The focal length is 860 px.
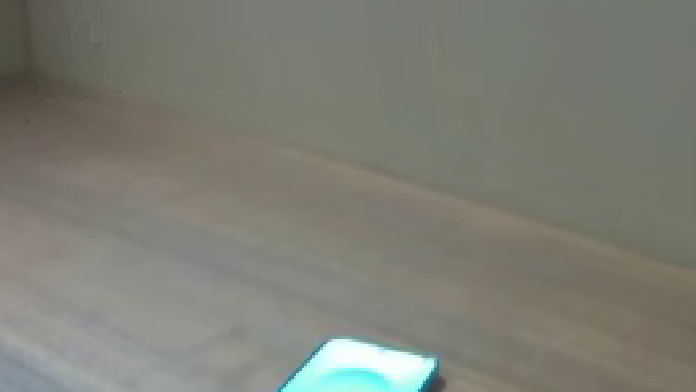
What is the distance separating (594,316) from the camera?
1.770 ft

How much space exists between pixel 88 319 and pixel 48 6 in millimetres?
610

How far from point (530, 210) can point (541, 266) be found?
3.71 inches

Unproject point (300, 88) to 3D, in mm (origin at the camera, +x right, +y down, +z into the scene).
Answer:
(-41, -98, 825)

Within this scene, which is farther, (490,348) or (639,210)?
(639,210)

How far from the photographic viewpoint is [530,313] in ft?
1.777

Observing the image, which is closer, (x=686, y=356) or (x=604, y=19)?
(x=686, y=356)

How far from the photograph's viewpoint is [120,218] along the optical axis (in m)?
0.667

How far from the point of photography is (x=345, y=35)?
0.774 meters

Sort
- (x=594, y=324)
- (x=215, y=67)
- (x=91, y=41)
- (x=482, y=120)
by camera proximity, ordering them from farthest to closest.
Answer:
1. (x=91, y=41)
2. (x=215, y=67)
3. (x=482, y=120)
4. (x=594, y=324)

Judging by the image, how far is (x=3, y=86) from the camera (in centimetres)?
100.6

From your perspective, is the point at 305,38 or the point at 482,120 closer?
the point at 482,120

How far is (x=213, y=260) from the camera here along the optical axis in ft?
1.993

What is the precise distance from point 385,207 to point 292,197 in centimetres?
7.7

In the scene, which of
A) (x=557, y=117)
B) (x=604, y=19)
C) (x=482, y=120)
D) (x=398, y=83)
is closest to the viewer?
(x=604, y=19)

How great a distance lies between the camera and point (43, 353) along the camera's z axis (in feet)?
1.600

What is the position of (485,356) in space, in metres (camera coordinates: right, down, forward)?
(0.081, 0.094, 0.494)

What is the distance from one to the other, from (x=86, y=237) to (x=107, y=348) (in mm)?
158

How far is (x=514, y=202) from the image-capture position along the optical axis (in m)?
0.706

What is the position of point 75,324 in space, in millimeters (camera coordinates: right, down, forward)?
(-155, 76, 520)

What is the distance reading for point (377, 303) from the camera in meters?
0.553

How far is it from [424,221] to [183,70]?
1.176ft

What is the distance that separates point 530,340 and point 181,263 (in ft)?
0.797
